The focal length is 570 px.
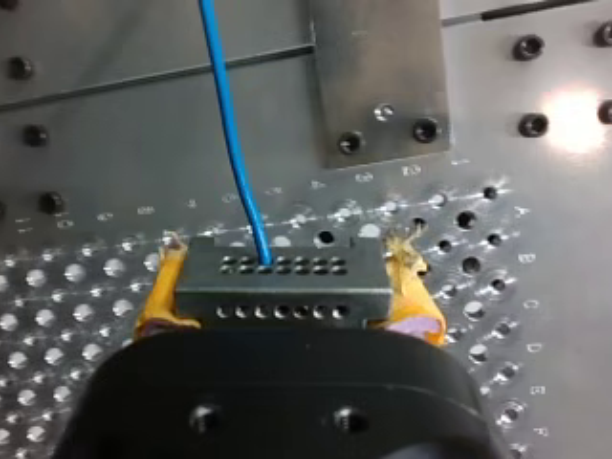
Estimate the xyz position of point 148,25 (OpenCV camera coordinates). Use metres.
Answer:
(-0.073, -0.094, 0.267)

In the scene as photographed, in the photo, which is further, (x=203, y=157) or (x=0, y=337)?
(x=0, y=337)

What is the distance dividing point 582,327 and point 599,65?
0.12 meters

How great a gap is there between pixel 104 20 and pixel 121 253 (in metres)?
0.11

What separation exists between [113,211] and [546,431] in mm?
236

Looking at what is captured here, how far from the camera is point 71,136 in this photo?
280 millimetres

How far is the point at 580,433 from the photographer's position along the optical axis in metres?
0.28

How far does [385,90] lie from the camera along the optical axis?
257mm

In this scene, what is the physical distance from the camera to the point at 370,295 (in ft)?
0.36

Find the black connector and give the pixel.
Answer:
[280,287]

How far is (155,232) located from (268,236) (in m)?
0.06

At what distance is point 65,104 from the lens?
0.28 m

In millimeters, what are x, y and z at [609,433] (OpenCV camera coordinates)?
(144, 97, 277)

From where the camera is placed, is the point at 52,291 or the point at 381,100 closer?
the point at 381,100

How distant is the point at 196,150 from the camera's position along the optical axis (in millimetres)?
275

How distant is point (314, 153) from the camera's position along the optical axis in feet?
0.88

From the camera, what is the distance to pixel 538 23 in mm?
251
